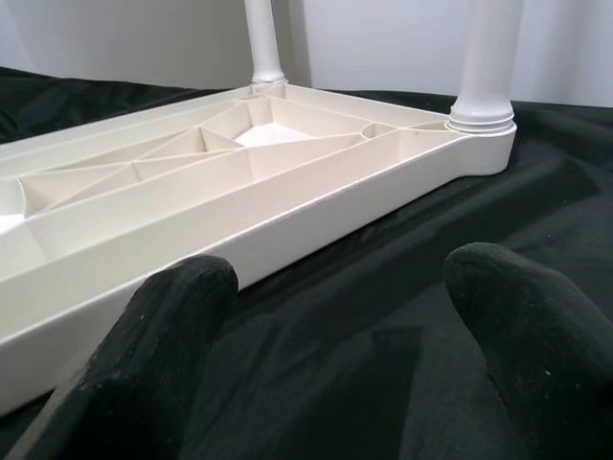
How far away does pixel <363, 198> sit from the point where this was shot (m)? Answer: Approximately 0.225m
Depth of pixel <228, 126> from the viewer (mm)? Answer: Approximately 440mm
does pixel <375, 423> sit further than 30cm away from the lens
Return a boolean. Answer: False
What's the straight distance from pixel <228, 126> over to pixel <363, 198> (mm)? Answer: Approximately 265mm
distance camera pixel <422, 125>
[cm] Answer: Approximately 29.9cm
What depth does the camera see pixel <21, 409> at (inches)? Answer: Approximately 5.9in
